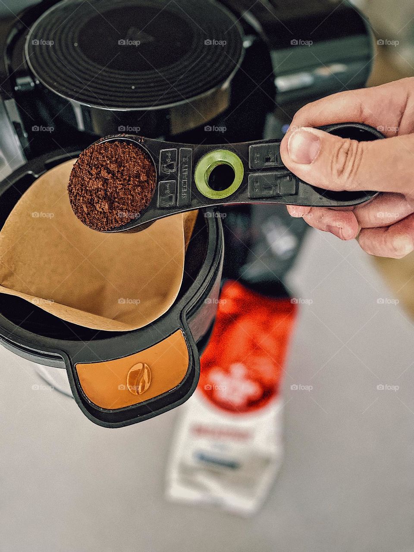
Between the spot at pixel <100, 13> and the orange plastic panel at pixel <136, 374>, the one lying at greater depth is the spot at pixel <100, 13>.
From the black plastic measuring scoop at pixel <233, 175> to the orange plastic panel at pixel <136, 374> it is 5 inches.
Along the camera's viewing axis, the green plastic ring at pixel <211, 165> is 15 inches out.
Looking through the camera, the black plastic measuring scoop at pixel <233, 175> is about 15 inches away.
